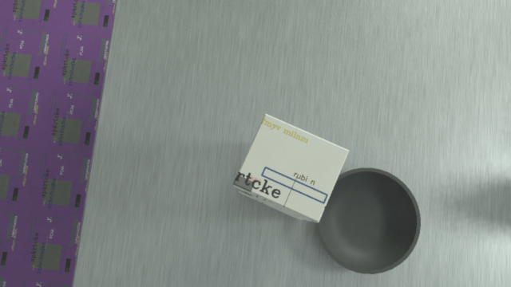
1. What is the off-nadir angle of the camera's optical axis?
roughly 8 degrees
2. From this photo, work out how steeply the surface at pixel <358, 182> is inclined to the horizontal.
roughly 44 degrees
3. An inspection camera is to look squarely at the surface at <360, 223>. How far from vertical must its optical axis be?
roughly 0 degrees
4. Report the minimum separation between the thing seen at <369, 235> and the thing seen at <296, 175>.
roughly 0.7 centimetres
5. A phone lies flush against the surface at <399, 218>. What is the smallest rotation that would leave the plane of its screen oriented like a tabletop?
roughly 41 degrees
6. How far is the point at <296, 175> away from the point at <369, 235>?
roughly 14.5 centimetres
